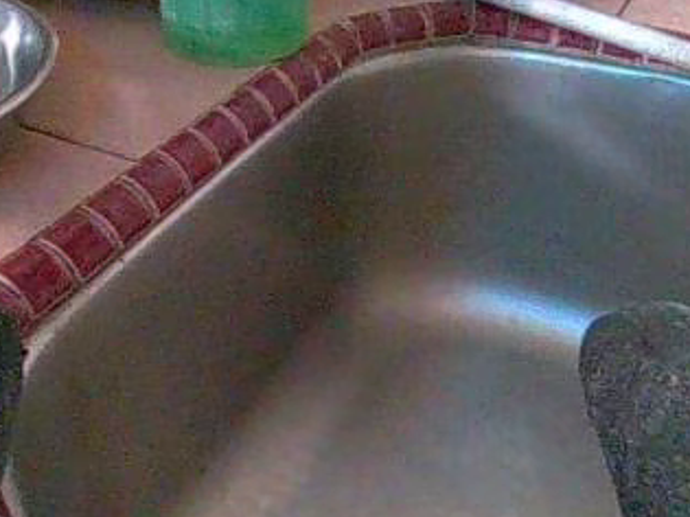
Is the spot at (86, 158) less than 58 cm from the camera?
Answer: yes
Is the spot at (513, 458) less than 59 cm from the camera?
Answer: yes
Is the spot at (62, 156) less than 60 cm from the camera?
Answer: yes
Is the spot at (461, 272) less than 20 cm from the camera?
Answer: no
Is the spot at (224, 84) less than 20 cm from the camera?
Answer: no
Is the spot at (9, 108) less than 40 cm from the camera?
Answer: yes
